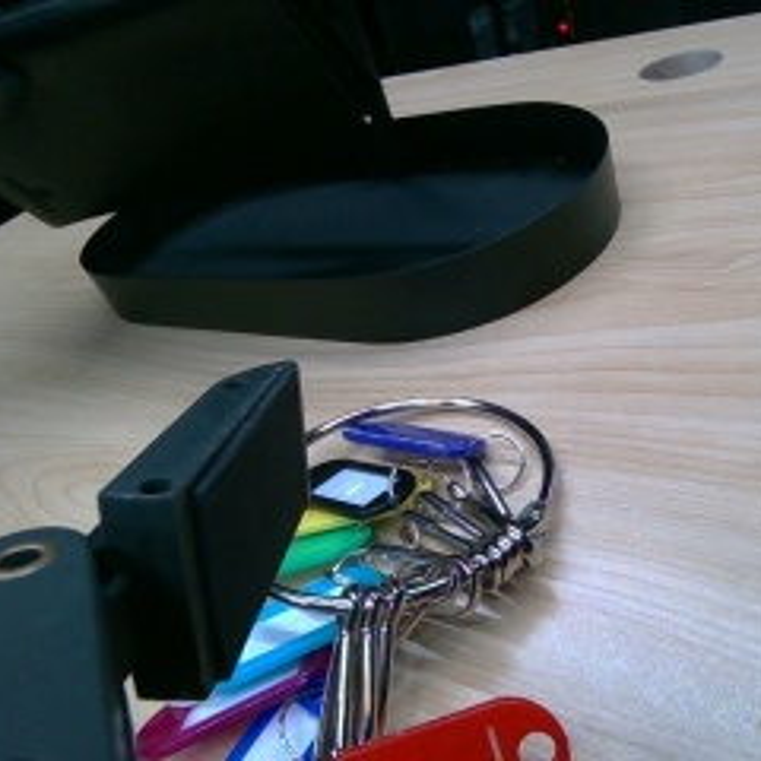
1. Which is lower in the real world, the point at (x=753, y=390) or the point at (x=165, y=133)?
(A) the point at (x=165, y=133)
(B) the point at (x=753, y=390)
B
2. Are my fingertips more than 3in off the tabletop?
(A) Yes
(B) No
B
